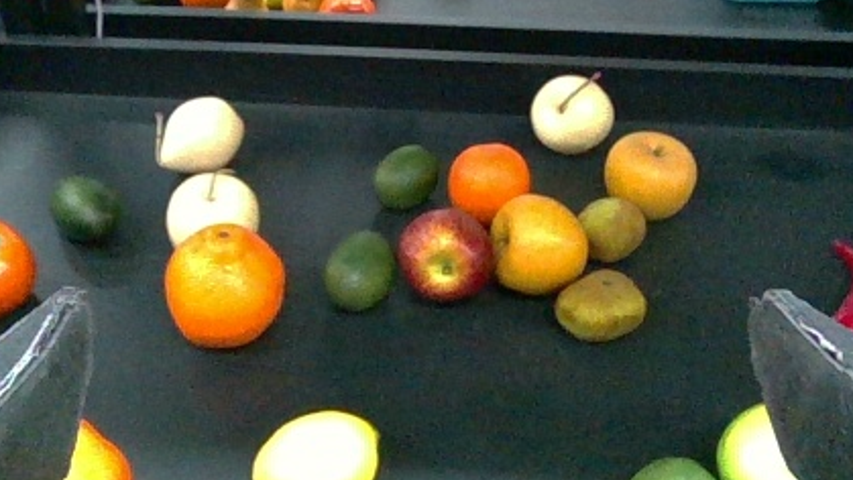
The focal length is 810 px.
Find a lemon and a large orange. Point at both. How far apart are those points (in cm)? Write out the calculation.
Lemon: pixel (312, 466), depth: about 49.7 cm
Large orange: pixel (222, 283), depth: about 61.8 cm
Difference across the image: about 11.7 cm
Depth difference = 61.8 - 49.7 = 12.1 cm
Distance = sqrt(difference across the image^2 + depth difference^2) = sqrt(11.7^2 + 12.1^2) = 16.8 cm
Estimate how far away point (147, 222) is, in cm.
79.4
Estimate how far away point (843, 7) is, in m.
1.262
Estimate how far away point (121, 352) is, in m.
0.648
